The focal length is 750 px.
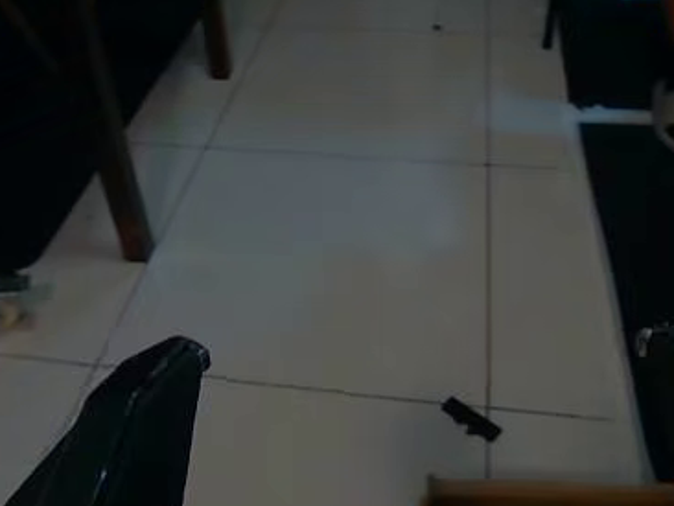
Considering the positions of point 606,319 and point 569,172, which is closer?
point 606,319

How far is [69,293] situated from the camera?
1133 millimetres

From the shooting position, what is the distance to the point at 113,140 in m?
1.017

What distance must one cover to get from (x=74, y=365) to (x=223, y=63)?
748 mm

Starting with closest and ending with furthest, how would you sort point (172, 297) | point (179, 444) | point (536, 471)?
point (179, 444), point (536, 471), point (172, 297)

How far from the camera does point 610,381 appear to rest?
38.76 inches

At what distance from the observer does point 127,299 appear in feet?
3.675

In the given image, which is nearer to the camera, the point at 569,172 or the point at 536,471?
the point at 536,471

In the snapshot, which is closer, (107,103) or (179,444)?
(179,444)

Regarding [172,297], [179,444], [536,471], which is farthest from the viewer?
[172,297]

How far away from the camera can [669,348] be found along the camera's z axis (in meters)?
0.104

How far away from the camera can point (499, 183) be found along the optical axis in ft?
4.210

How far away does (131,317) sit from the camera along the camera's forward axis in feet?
3.598

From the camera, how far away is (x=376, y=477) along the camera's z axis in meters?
0.904

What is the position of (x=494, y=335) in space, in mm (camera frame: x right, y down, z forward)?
(220, 117, 1047)

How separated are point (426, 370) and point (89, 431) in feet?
3.120

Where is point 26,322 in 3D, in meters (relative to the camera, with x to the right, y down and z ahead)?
(-0.447, 0.102, 1.093)

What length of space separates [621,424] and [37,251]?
895mm

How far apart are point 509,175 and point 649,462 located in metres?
0.561

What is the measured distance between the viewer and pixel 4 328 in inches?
42.44

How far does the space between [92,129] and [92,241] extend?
259 millimetres

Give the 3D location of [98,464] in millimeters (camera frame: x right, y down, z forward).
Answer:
(-24, 22, 77)
